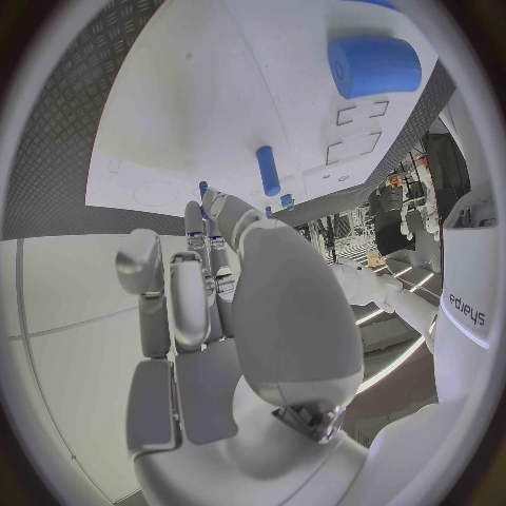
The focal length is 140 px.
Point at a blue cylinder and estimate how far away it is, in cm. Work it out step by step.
Location: (264, 155)
Opposite edges: (263, 146), (273, 195)
Span in pixels = √((273 - 263)² + (195 - 146)²) = 50 px
Real span ≈ 4.7 cm
Depth = focal length · real span / span in pixels = 140 · 4.7 / 50 = 13.2 cm
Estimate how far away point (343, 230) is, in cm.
210.7
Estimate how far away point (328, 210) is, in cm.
51.6
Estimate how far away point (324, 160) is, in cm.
17.7
